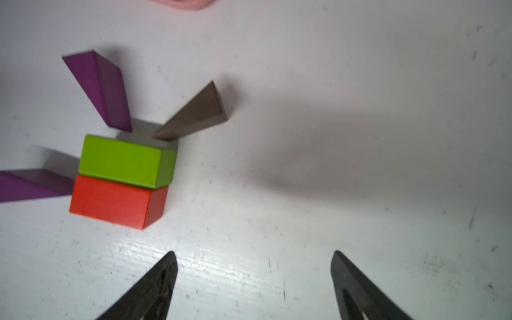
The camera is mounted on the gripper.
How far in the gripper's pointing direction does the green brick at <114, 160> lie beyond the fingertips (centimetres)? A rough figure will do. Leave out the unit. 6
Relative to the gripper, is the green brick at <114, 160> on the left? yes
